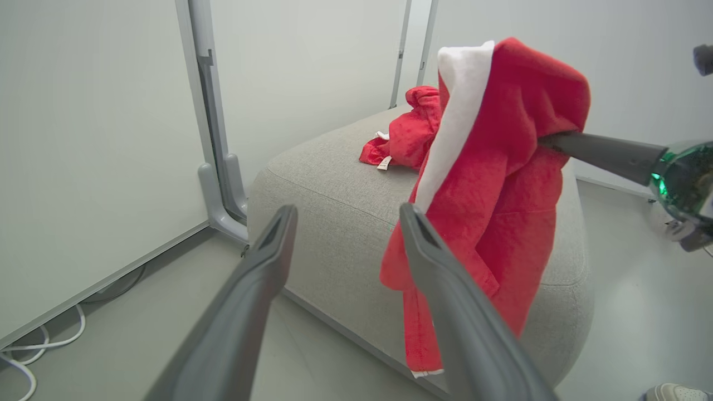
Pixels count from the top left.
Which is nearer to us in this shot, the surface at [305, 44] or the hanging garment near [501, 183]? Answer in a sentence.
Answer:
The hanging garment near [501, 183] is in front.
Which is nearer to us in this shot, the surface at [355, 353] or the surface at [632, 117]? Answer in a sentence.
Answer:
The surface at [355, 353] is in front.
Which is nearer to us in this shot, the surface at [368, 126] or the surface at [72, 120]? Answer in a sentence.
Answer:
The surface at [72, 120] is in front.
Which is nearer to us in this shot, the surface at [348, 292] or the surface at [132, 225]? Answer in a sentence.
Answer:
The surface at [348, 292] is in front.
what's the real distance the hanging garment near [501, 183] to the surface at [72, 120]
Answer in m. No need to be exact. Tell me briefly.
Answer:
Just about 0.65 m.
